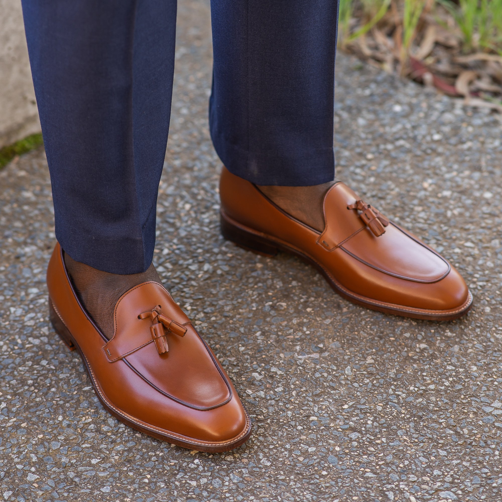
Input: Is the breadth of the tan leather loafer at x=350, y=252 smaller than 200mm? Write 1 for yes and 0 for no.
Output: 1
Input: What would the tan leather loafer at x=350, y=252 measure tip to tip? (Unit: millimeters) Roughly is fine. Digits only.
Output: 269
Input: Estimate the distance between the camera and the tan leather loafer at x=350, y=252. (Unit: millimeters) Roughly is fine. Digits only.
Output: 882
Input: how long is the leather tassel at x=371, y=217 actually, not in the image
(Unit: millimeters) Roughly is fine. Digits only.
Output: 39
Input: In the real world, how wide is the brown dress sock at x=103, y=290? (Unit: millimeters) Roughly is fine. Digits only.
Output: 79
